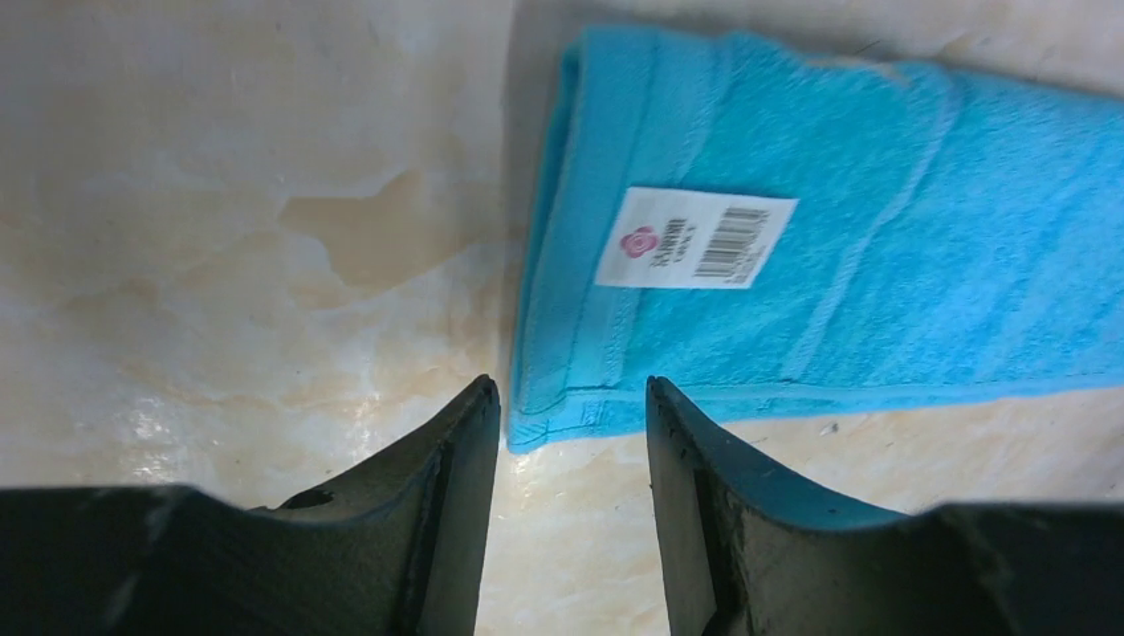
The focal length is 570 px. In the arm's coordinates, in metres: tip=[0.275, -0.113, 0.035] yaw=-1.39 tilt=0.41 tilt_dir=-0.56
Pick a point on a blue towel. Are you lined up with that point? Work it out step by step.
Blue towel: at (935, 294)
Spot straight below the gripper: (557, 360)
Offset right in the image ≈ 0.135 m
Offset up in the image ≈ -0.002 m
Image right, in the arm's axes = (cos(yaw), sin(yaw)) = (cos(-1.39), sin(-1.39)) = (0.180, -0.984)
Image up, in the arm's axes = (-sin(yaw), cos(yaw)) = (0.984, 0.180)
Move = offset right × image right + offset up × image up = 0.135 × (0.180, -0.984) + (-0.002) × (0.984, 0.180) = (0.022, -0.133) m
Target = tip + move = (0.275, -0.113) + (0.022, -0.133) = (0.297, -0.246) m
Distance to move = √(0.022² + (-0.133)²) = 0.135 m
Lined up (within 0.02 m)? 0.135 ≥ 0.02, so no
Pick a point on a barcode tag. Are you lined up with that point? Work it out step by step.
Barcode tag: at (692, 239)
Spot straight below the gripper: (557, 360)
Offset right in the image ≈ 0.036 m
Offset up in the image ≈ 0.034 m
Image right, in the arm's axes = (cos(yaw), sin(yaw)) = (cos(-1.39), sin(-1.39)) = (0.180, -0.984)
Image up, in the arm's axes = (-sin(yaw), cos(yaw)) = (0.984, 0.180)
Move = offset right × image right + offset up × image up = 0.036 × (0.180, -0.984) + 0.034 × (0.984, 0.180) = (0.040, -0.029) m
Target = tip + move = (0.275, -0.113) + (0.040, -0.029) = (0.315, -0.142) m
Distance to move = √(0.040² + (-0.029)²) = 0.049 m
Lined up (within 0.02 m)? 0.049 ≥ 0.02, so no
